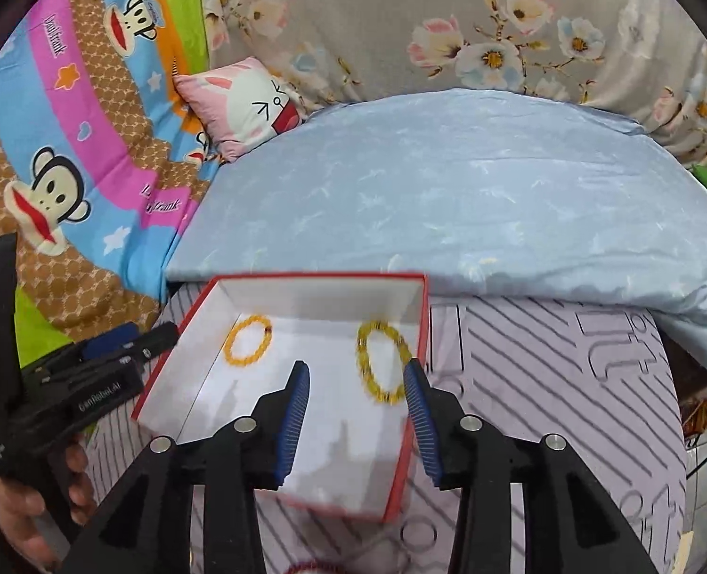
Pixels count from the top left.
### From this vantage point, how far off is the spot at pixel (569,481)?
About 4.8 cm

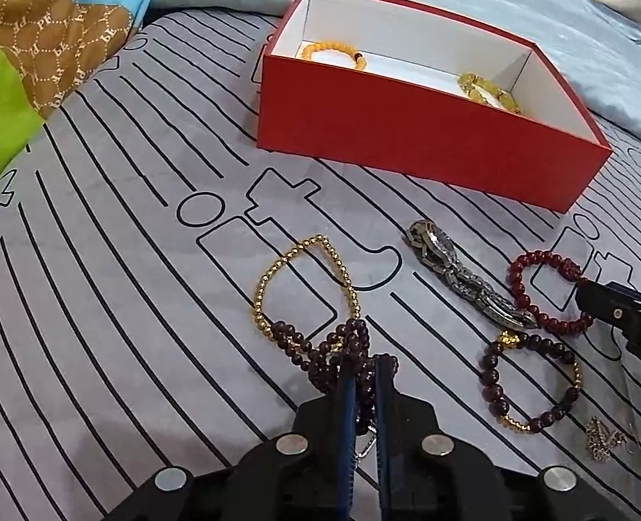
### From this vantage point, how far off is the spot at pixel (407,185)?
About 24.0 cm

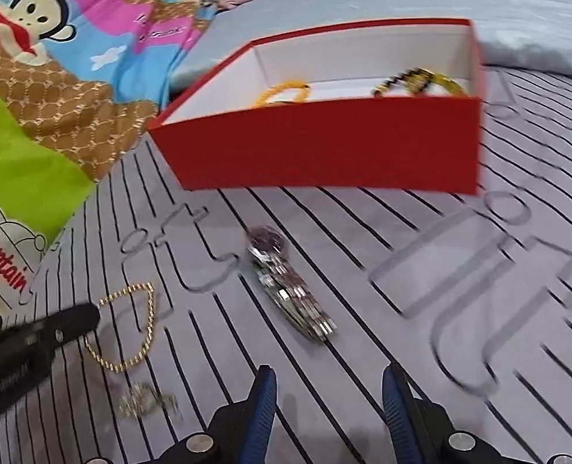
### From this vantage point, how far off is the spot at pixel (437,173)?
About 19.0 cm

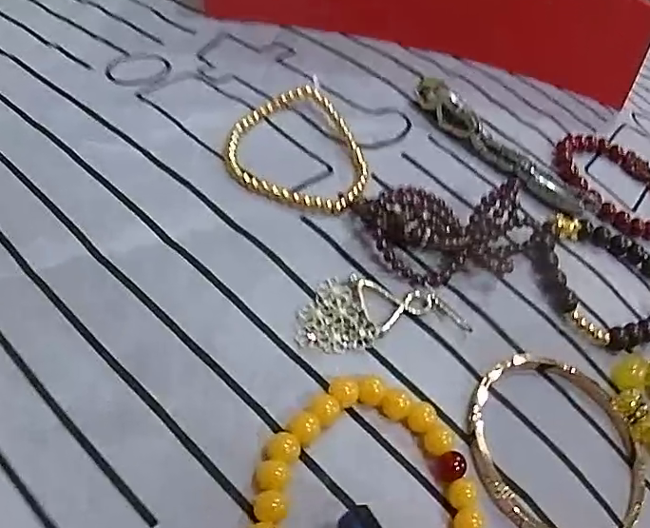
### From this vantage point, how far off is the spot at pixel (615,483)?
About 14.8 cm

